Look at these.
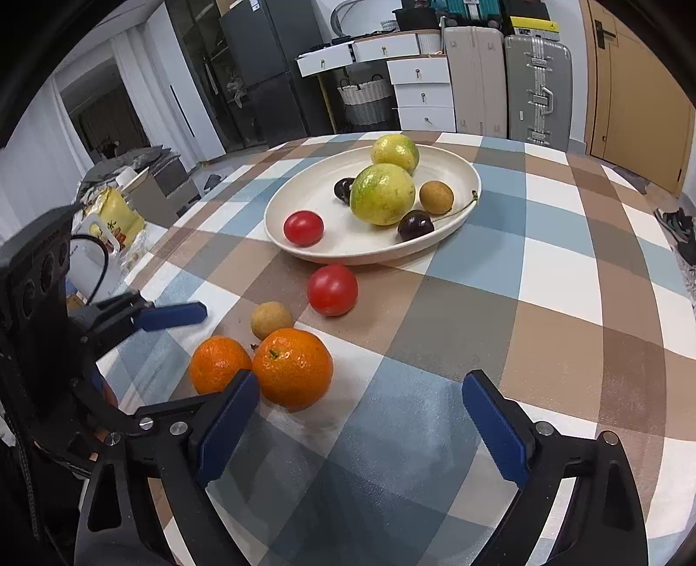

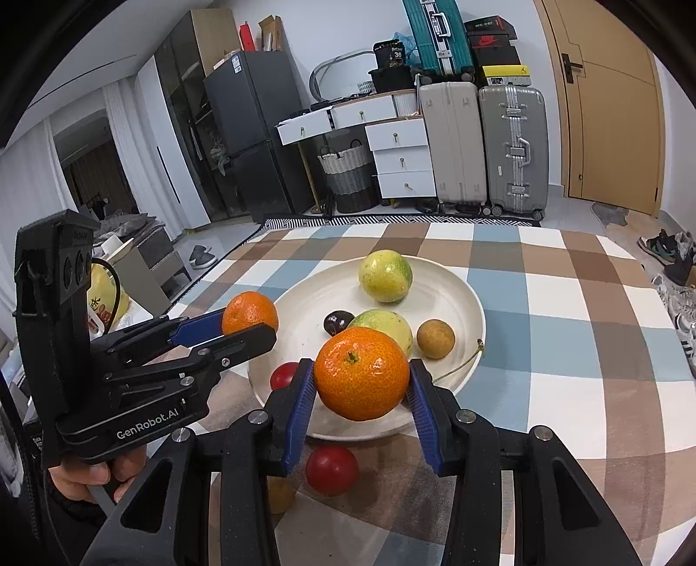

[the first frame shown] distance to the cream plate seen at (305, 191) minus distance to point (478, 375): 167 millimeters
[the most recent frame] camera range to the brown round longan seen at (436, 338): 180 millimeters
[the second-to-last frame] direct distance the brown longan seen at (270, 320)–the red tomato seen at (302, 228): 83 millimeters
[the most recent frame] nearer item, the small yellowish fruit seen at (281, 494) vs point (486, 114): the small yellowish fruit seen at (281, 494)
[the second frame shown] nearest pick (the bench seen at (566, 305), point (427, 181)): the bench seen at (566, 305)
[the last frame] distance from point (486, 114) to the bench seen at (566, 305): 1258 millimeters
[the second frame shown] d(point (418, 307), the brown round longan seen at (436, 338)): 64 millimeters
